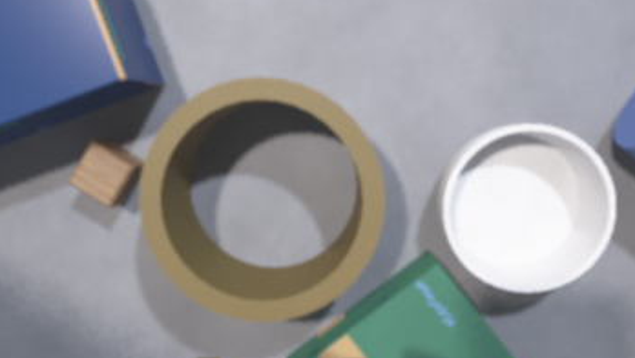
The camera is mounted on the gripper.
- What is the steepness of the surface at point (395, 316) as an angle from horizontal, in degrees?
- Approximately 0 degrees
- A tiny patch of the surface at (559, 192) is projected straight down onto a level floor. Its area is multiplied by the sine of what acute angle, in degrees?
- Approximately 90 degrees
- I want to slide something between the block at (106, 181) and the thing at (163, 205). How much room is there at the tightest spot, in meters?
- Approximately 0.01 m
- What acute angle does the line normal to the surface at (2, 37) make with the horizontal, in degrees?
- Approximately 90 degrees
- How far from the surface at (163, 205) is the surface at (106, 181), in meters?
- Approximately 0.04 m
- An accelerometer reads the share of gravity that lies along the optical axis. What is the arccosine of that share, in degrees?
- Approximately 7 degrees
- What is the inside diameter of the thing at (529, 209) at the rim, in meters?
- Approximately 0.06 m
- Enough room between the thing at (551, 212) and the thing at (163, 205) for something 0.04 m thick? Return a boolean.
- False
